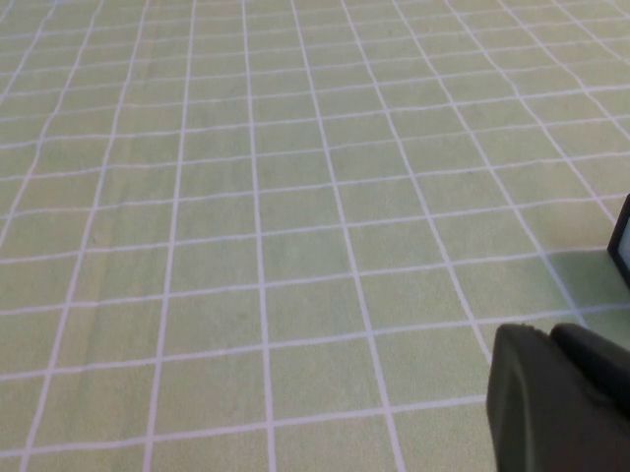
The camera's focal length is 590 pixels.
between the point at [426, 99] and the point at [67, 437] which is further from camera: the point at [426, 99]
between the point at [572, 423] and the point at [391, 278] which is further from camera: the point at [391, 278]
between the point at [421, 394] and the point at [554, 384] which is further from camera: the point at [421, 394]
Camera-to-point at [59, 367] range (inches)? about 10.5 inches
